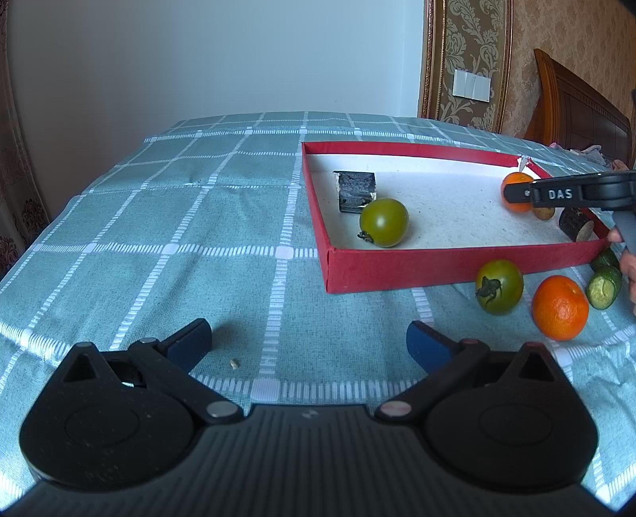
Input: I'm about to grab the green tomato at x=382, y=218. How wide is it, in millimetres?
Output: 34 mm.
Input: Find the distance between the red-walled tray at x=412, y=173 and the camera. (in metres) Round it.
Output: 0.32 m.
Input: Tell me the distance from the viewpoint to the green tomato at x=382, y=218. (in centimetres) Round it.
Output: 20 cm.
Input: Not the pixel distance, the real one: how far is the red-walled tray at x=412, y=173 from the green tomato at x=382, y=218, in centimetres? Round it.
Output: 16 cm.
